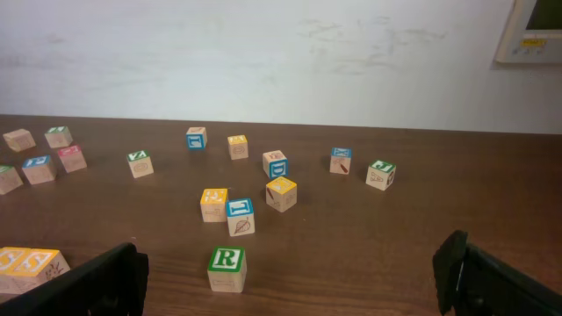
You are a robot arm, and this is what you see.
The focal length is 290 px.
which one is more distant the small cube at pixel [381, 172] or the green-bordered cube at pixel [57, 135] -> The green-bordered cube
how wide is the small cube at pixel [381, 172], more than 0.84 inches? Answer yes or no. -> Yes
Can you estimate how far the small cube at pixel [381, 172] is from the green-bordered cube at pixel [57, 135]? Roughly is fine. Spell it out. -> Twenty-three inches
